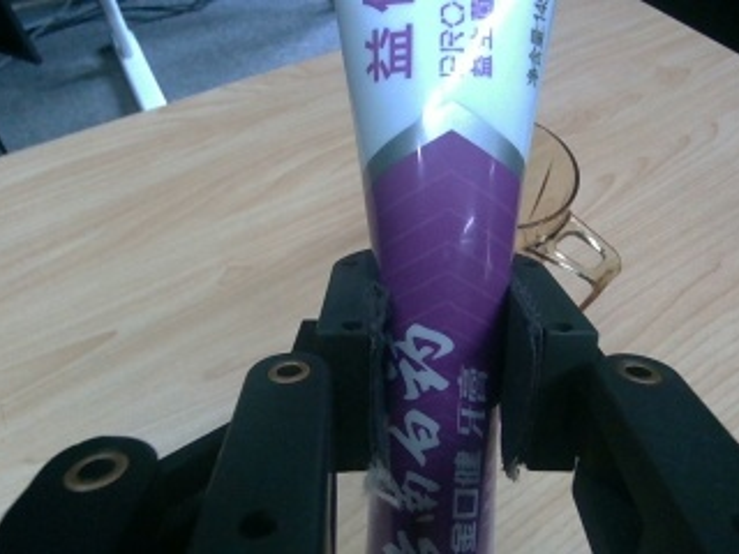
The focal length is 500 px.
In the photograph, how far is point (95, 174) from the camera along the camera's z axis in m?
0.37

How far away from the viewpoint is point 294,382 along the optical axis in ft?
0.23

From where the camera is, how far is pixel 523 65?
7.8cm

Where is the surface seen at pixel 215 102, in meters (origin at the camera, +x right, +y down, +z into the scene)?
(-0.126, -0.143, 0.416)

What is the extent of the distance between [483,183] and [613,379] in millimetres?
36

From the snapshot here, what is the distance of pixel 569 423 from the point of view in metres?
0.08

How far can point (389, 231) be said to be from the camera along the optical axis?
3.41 inches

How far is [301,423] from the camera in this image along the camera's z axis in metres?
0.06

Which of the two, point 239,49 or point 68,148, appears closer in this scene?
point 68,148

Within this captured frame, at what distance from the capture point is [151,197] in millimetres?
355

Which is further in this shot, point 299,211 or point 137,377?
point 299,211

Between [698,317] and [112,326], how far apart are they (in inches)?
13.60

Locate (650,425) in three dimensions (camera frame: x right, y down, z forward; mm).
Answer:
(35, 19, 61)

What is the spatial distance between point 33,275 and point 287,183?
0.17 meters

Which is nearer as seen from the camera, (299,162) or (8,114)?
(299,162)

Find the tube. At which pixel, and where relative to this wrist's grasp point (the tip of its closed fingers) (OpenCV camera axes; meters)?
[442, 218], offset (-0.002, -0.017, -0.030)

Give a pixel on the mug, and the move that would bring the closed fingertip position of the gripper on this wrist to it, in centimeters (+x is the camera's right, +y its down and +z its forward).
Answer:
[562,218], offset (6.9, -3.3, 10.0)

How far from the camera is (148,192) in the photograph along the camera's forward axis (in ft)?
1.17

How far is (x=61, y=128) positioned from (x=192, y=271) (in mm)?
1311
